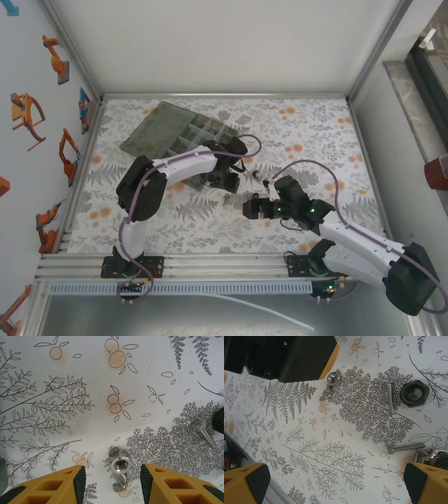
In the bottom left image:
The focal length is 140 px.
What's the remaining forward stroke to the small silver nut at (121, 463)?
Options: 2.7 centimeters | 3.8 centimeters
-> 2.7 centimeters
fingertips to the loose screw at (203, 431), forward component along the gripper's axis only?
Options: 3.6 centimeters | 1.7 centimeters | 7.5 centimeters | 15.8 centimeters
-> 3.6 centimeters
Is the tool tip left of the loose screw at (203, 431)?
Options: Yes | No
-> Yes
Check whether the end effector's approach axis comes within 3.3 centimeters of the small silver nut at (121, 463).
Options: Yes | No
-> Yes
